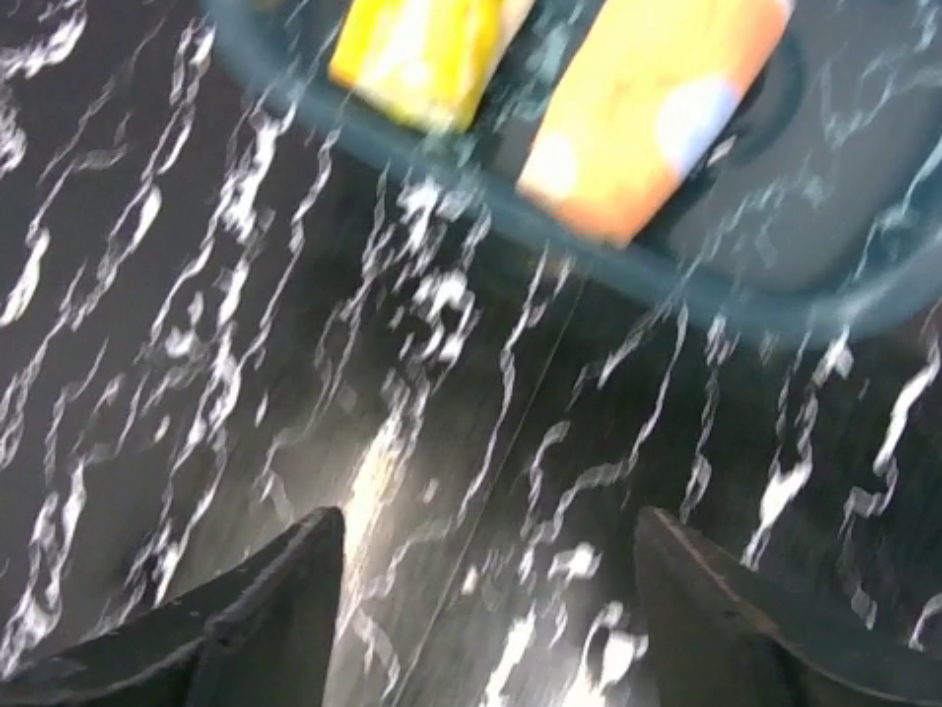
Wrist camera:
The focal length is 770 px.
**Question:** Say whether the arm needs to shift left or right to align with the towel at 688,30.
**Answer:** right

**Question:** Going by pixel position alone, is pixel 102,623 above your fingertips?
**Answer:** no

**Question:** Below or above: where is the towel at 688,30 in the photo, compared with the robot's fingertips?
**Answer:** above

